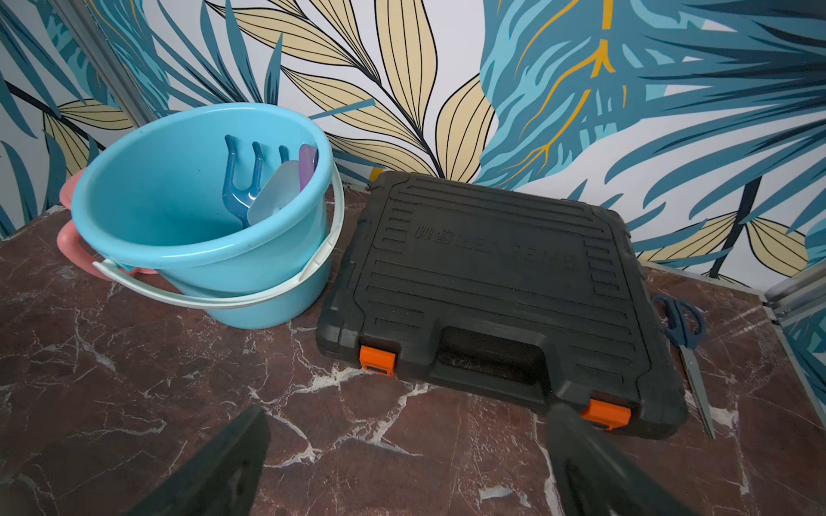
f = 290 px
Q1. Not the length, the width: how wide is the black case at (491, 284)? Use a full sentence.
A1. Width-wise, the black case at (491, 284) comes in at 0.356 m.

